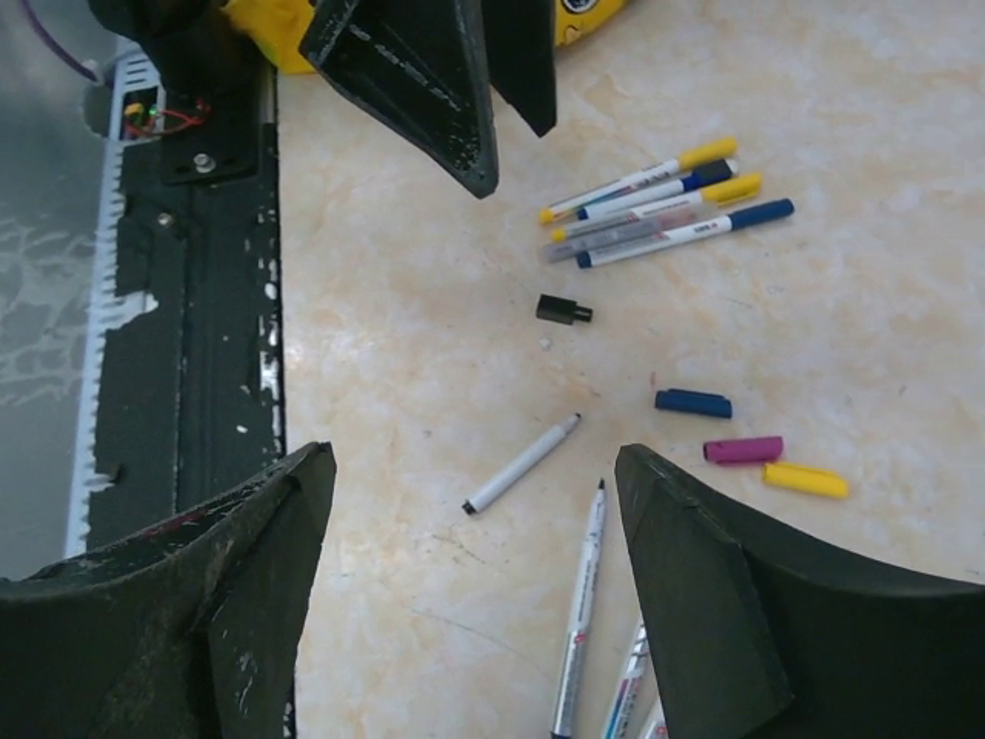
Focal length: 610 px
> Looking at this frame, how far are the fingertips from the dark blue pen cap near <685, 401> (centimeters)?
22.3 centimetres from the fingertips.
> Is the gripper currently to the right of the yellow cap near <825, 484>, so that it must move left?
no
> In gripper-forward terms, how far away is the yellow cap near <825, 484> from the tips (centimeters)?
Something like 7.9 centimetres.
